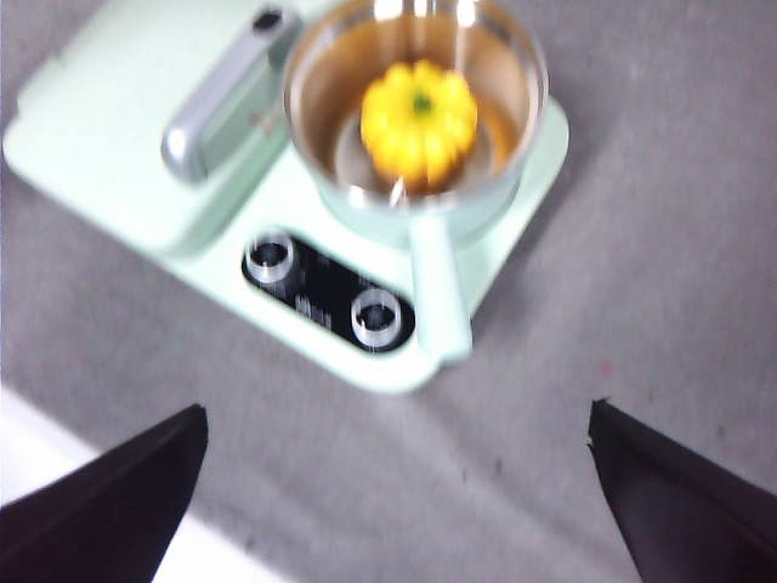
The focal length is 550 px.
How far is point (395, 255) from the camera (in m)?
0.385
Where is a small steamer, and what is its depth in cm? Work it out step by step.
Pixel: (419, 120)
Edges: (360, 130), (475, 124)
Size in pixels = √((475 - 360)² + (130 - 124)²) = 115 px
Actual size ≈ 7.5 cm
Depth = focal length × actual size / size in pixels = 550 × 7.5 / 115 = 35.9 cm
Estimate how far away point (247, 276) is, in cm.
38.4
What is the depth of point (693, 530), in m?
0.086
